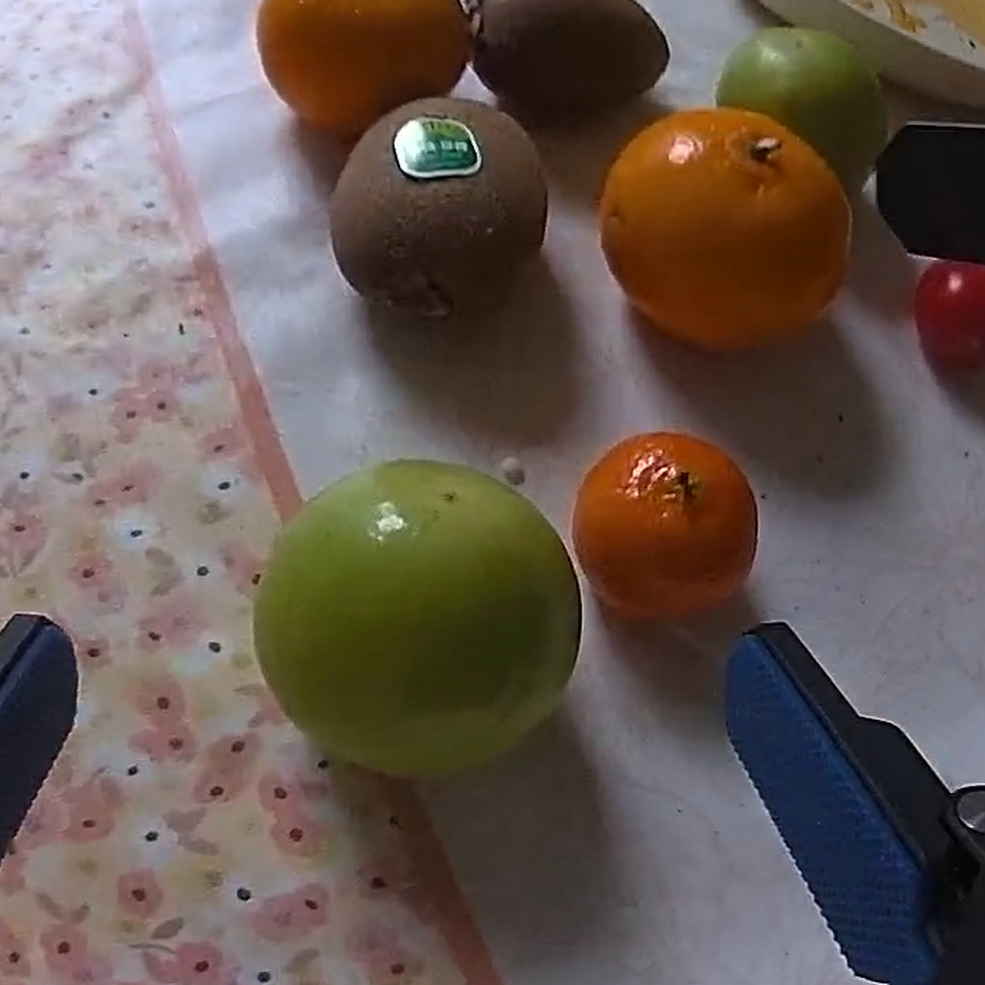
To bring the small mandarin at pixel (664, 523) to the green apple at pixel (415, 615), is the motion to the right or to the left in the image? left
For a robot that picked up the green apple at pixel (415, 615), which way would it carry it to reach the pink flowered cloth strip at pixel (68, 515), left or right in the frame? left
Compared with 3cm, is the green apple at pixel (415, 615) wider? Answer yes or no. yes
